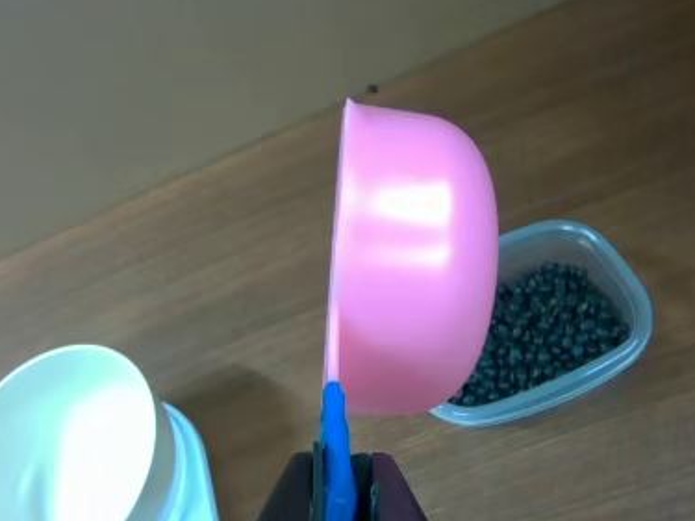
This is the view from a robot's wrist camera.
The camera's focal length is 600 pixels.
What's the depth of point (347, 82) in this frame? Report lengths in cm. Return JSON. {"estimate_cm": 64.9}
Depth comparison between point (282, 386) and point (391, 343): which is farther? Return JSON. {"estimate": "point (282, 386)"}
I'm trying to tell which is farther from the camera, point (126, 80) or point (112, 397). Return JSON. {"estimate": "point (126, 80)"}
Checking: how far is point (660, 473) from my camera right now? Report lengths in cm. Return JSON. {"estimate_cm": 38.8}
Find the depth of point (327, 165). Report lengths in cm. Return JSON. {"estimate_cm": 61.8}
